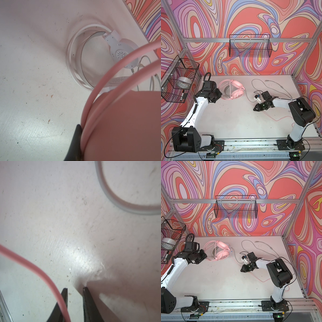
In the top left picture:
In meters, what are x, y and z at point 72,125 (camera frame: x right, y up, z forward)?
(-0.024, -0.129, 0.283)

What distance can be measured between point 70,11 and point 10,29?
0.156 m

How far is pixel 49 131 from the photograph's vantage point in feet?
0.826

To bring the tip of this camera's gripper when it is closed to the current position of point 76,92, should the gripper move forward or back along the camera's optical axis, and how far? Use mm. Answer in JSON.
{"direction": "forward", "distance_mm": 185}

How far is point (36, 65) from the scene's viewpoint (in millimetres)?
223

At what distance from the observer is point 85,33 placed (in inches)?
10.93

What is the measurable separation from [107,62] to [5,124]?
33.3cm

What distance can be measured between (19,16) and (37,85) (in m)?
0.147

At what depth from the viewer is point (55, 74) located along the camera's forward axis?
246 millimetres

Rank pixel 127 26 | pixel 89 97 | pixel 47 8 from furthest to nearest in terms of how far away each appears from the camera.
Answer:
1. pixel 127 26
2. pixel 47 8
3. pixel 89 97

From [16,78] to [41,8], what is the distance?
167 millimetres

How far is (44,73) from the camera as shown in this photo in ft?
0.764

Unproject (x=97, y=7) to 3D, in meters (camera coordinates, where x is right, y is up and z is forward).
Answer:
(0.055, 0.224, 0.289)

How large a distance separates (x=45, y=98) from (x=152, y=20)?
1.735 ft

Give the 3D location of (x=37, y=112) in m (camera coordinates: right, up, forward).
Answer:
(-0.110, -0.075, 0.233)

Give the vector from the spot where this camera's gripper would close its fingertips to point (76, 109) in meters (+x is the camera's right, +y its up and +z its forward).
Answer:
(-0.013, -0.036, 0.190)

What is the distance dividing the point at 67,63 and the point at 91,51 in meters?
0.093

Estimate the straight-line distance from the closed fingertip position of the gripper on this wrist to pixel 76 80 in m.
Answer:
0.185

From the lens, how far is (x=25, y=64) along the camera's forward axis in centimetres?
21.2

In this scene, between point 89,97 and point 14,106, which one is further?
point 14,106

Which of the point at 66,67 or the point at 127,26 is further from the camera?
the point at 127,26

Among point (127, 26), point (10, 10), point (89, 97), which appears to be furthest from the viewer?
point (127, 26)

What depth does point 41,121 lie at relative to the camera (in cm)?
24.0

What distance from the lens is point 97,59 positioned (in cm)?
30.7

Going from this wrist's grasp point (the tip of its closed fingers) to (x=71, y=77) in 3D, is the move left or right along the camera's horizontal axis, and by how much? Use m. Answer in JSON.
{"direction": "left", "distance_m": 0.029}

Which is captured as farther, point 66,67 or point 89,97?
point 66,67

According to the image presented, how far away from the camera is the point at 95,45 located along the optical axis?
29.8 centimetres
